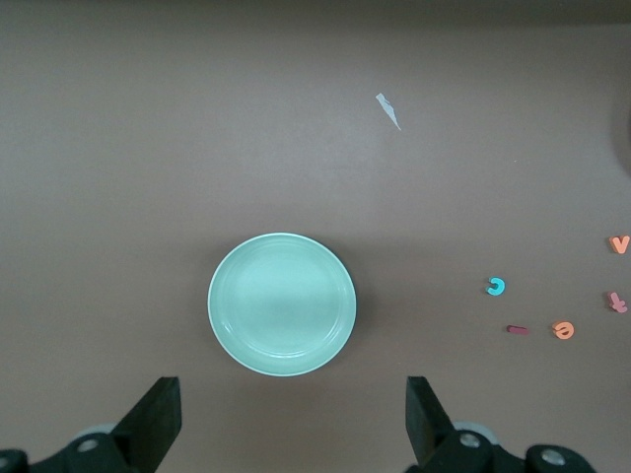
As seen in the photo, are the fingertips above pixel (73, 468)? Yes.
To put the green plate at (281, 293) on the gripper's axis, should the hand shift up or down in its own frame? It's down in the gripper's frame.
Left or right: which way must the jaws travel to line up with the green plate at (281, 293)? Should be left.
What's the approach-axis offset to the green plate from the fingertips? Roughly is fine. About 36 centimetres.
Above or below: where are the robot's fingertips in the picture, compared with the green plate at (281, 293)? In the picture, the robot's fingertips are below the green plate at (281, 293).
